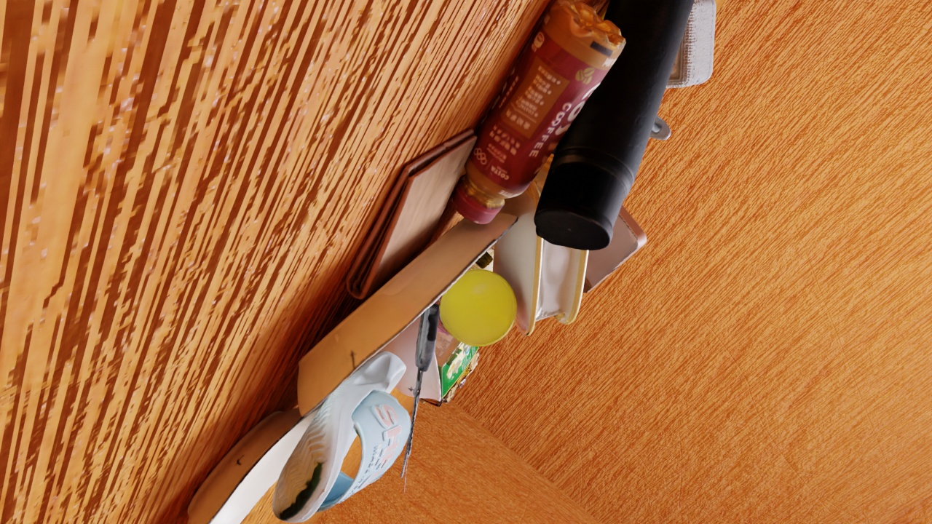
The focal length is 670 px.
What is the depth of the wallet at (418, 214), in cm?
48.3
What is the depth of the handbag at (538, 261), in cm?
66.6
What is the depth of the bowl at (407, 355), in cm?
76.7
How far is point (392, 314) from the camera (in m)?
0.538
